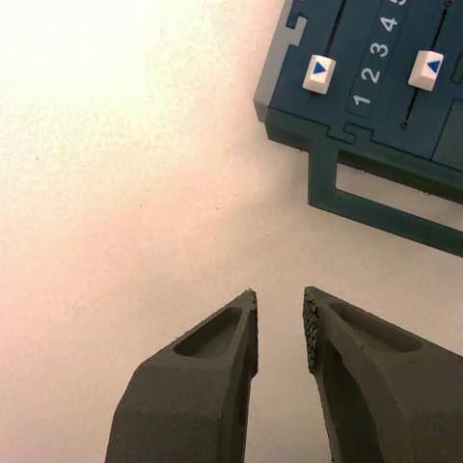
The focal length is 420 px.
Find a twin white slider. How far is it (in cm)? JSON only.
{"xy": [318, 73], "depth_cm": 22.8}
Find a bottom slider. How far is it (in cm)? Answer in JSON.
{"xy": [427, 69], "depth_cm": 22.5}
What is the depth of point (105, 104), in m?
0.34
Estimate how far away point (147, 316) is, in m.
0.36
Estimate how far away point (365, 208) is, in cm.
25.0
